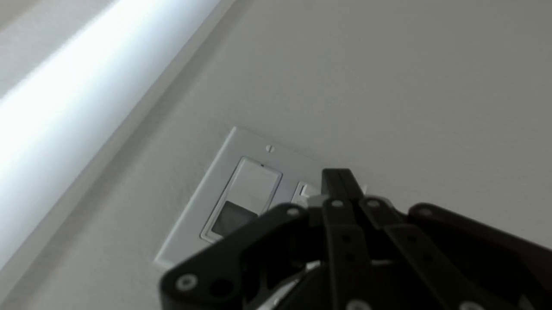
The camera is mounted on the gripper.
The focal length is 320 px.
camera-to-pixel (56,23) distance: 183 millimeters
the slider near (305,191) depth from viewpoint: 233 millimeters
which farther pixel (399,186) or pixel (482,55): pixel (482,55)
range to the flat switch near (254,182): 228 millimeters
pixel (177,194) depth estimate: 220 millimeters
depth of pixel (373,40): 319 millimeters
